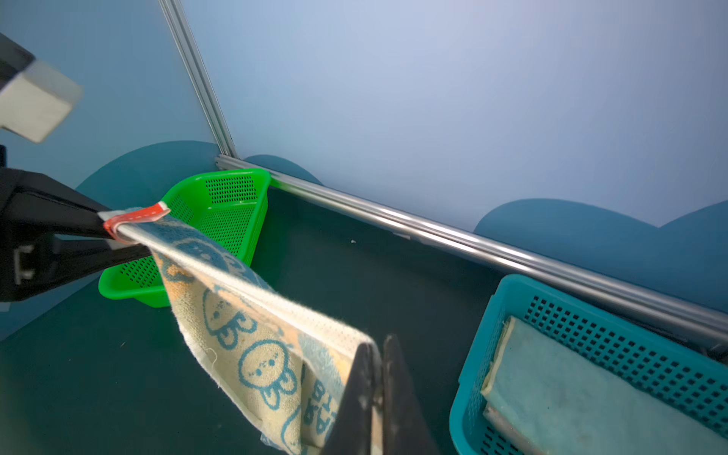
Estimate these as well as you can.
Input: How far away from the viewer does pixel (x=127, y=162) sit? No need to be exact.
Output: Around 64 centimetres.
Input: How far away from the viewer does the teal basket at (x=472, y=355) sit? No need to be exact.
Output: Around 35 centimetres.
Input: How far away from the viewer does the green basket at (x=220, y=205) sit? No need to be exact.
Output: Around 75 centimetres.
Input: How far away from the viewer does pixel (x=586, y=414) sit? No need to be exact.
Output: Around 33 centimetres.
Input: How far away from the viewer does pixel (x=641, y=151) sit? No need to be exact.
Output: Around 34 centimetres.
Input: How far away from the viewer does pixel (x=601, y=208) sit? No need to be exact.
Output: Around 40 centimetres.
